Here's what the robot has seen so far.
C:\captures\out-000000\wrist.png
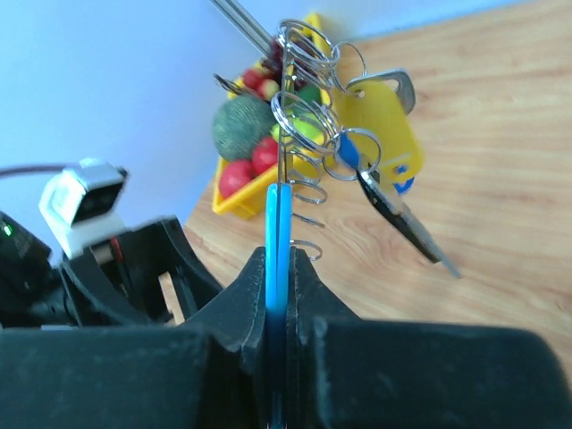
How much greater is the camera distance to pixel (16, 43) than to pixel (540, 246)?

About 32.5cm.

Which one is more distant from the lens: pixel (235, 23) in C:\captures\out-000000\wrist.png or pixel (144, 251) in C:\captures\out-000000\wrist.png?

Pixel (235, 23) in C:\captures\out-000000\wrist.png.

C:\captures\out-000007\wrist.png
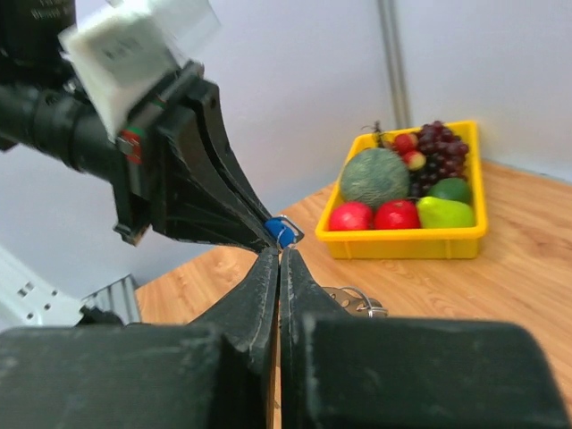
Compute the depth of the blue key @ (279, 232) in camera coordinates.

About 25.2cm.

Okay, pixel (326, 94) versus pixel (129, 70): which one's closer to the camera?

Pixel (129, 70).

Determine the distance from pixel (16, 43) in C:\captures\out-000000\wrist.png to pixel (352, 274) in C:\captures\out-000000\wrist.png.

About 68.4cm.

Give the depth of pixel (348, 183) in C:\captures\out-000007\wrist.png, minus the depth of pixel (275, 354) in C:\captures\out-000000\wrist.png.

57.0cm.

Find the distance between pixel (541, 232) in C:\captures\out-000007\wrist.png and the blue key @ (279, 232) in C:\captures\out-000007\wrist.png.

About 48.7cm.

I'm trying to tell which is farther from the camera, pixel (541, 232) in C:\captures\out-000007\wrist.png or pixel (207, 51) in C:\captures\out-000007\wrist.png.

Pixel (207, 51) in C:\captures\out-000007\wrist.png.

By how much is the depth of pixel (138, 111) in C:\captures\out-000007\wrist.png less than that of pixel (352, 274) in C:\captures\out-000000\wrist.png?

25.8cm.

